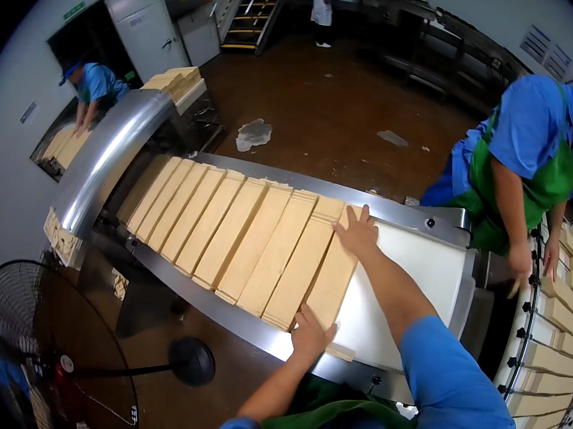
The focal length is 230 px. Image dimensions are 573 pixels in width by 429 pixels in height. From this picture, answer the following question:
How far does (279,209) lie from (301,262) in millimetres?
172

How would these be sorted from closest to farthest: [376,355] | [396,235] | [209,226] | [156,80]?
[376,355] < [396,235] < [209,226] < [156,80]

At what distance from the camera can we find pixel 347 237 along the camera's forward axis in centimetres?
53.8

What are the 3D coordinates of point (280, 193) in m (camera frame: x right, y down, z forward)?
(-0.019, -0.066, 0.698)

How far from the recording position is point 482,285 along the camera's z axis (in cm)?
120.2

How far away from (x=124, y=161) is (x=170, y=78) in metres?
1.022

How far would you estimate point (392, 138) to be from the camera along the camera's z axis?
2.042 metres

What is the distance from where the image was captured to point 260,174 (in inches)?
32.11

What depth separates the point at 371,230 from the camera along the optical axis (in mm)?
539

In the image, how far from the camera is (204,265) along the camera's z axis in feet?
2.112

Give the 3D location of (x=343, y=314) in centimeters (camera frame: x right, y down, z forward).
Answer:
(15.1, 26.9, 55.4)

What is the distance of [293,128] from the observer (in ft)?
7.850

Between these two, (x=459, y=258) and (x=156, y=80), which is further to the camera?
(x=156, y=80)

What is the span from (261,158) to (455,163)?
166.9 centimetres

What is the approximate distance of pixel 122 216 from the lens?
2.812 feet

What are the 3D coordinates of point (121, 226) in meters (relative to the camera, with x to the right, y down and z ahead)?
(-0.770, 0.044, 0.853)

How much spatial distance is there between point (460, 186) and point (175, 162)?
1133 millimetres

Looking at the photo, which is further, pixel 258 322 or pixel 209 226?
pixel 209 226

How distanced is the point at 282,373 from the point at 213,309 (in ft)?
0.975

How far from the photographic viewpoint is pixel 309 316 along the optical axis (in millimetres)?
504

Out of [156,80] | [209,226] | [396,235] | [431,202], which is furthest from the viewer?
[156,80]

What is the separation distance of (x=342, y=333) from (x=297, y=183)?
0.481 metres

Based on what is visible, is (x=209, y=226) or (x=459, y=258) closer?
(x=459, y=258)
